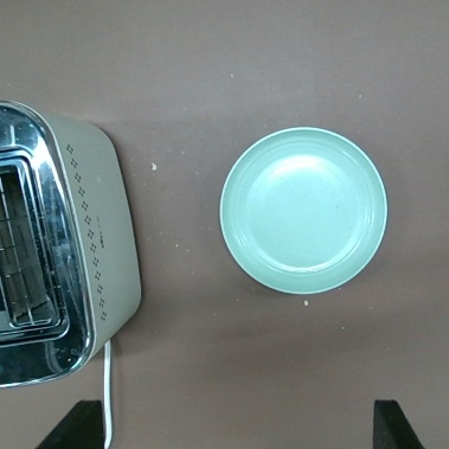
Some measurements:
Question: Suppose you trimmed away the left half of the picture. Would most of the toaster remain?
[A] no
[B] yes
Answer: A

Question: Say someone nudges the toaster straight toward the middle of the picture. Would it slide left or right?
[A] right
[B] left
Answer: A

